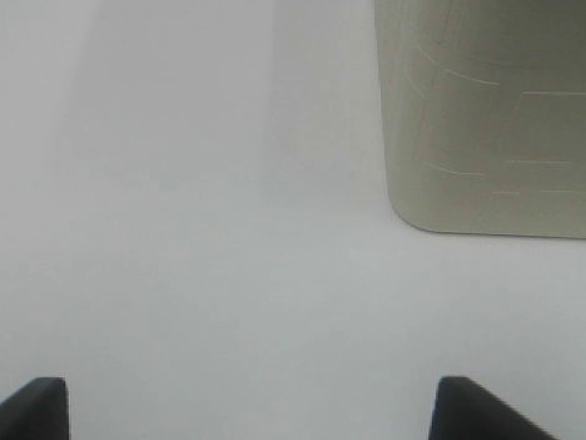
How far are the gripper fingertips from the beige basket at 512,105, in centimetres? 25.6cm
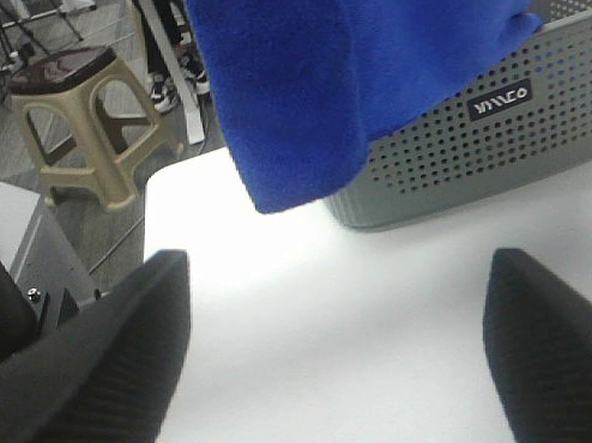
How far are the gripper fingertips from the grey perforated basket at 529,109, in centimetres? 41.5cm
